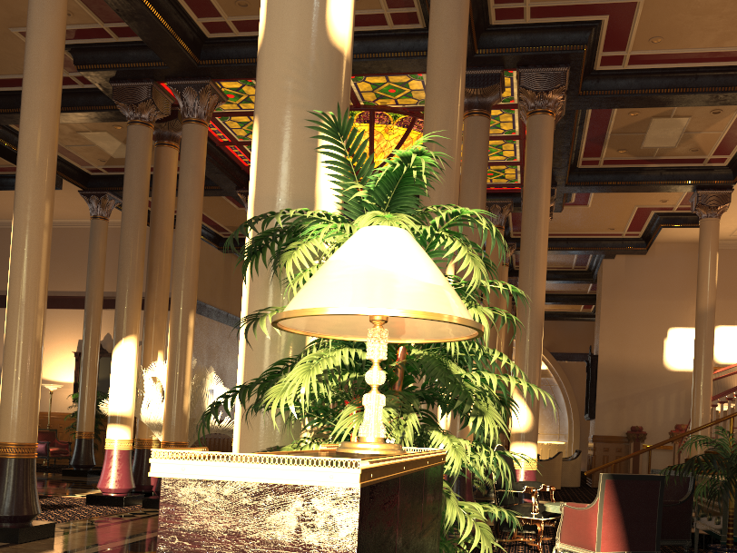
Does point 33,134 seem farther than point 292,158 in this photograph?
Yes

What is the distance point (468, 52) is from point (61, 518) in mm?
7417

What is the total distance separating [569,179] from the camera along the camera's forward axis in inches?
593

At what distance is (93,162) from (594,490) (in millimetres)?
13180

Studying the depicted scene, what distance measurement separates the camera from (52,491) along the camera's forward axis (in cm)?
1238

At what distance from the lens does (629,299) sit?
2025cm

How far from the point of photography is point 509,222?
18817 mm

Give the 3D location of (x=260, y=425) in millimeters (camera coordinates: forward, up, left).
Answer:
(2717, -517, 372)

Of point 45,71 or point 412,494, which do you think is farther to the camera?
point 45,71

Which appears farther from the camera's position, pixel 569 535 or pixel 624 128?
pixel 624 128

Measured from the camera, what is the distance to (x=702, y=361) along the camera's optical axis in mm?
14281

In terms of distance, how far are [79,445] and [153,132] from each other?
7074 mm

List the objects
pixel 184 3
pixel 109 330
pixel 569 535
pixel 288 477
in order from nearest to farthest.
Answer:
pixel 288 477 < pixel 569 535 < pixel 184 3 < pixel 109 330

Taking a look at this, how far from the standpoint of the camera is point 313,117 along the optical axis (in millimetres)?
2929

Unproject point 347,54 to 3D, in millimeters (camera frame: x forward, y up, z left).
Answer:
(3074, 795, 86)

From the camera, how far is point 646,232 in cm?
1881

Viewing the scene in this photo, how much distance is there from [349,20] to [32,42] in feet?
19.9

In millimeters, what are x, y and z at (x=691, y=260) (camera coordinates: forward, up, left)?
(20141, 404, -8199)

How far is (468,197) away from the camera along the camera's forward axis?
414 inches

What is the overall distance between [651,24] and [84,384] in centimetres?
1230

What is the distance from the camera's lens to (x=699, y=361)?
46.9 ft

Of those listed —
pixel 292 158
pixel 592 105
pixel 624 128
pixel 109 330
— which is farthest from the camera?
pixel 109 330

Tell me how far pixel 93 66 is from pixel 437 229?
407 inches
